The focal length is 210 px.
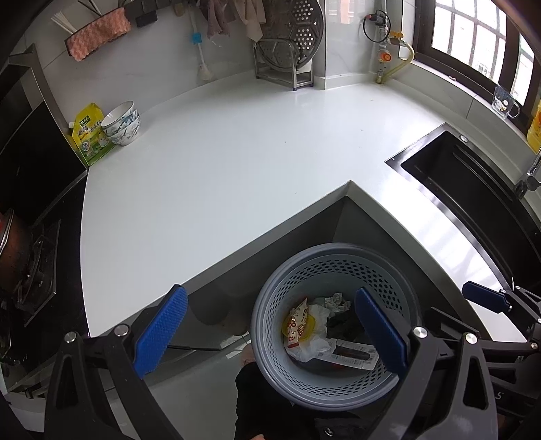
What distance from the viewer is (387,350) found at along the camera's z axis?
67 millimetres

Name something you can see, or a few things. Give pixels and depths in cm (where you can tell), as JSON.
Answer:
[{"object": "thin white plastic bag", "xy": [311, 344], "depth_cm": 39.2}, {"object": "L-shaped white countertop", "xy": [237, 163], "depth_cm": 35.8}, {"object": "yellow-green refill pouch", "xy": [88, 135]}, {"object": "steel rack", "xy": [288, 43]}]

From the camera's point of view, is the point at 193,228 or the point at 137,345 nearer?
the point at 137,345

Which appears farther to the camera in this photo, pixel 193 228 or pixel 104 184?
pixel 104 184

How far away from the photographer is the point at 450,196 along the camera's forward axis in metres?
0.51

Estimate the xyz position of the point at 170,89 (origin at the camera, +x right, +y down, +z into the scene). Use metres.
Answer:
(-0.321, -0.424, 0.524)

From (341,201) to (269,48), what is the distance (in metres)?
0.56

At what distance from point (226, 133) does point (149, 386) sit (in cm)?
122.4

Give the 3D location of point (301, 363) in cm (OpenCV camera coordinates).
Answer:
(7.5, 34.6, 42.0)

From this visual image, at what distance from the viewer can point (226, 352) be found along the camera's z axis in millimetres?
833

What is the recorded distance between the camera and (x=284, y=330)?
1.420 ft

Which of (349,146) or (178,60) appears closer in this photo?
(349,146)

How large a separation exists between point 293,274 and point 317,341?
0.19m

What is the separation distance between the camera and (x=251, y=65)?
61.5 centimetres

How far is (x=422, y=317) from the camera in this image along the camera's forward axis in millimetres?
237

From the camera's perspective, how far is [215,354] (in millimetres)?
825

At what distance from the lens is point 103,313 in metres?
0.21

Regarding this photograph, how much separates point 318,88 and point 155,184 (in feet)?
1.80
